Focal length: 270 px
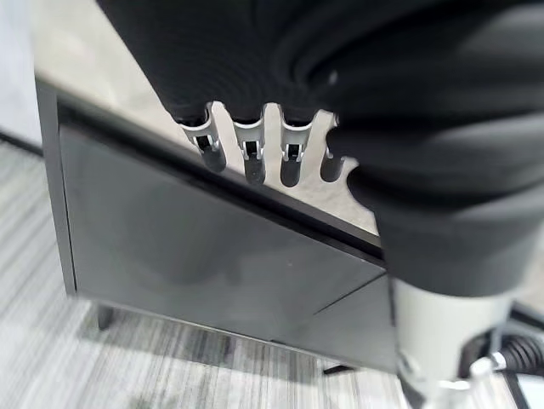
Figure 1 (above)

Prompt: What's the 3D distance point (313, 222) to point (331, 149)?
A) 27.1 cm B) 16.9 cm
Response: A)

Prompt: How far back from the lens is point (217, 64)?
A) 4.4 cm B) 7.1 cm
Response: B)

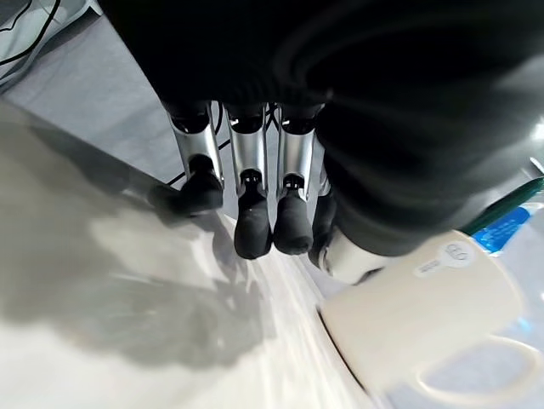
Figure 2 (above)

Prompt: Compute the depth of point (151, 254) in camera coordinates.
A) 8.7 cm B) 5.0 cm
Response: A)

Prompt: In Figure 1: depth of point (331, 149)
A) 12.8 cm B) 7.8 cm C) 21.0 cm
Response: B)

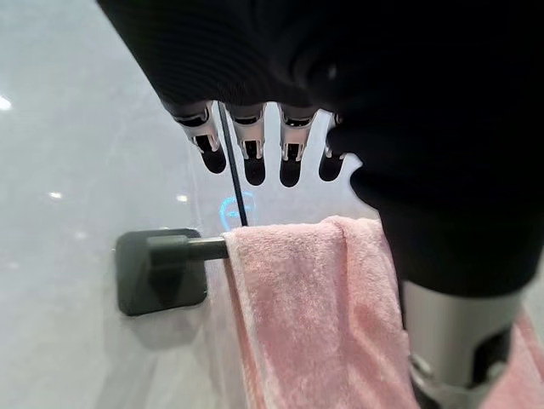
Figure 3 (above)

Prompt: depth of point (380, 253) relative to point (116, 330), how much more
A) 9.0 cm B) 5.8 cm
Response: B)

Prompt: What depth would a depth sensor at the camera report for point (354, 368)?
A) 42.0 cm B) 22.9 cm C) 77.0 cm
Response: B)

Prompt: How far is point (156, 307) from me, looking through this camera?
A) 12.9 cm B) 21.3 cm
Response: B)

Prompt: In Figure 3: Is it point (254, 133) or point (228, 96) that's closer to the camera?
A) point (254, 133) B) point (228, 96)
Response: B)

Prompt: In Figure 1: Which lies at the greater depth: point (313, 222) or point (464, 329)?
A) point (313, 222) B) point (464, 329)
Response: A)

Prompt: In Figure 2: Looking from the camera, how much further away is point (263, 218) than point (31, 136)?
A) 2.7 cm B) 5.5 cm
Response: B)

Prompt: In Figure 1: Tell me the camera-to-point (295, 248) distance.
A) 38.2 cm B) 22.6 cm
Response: A)

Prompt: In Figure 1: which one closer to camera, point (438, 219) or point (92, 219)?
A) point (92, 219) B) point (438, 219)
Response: B)

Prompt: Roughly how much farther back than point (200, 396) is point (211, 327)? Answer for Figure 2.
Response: 2.1 cm

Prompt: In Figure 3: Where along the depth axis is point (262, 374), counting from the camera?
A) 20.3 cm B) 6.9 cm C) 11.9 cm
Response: A)

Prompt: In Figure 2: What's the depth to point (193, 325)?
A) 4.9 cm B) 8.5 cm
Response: B)

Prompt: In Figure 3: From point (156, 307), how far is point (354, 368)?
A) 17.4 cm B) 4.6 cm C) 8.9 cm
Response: A)

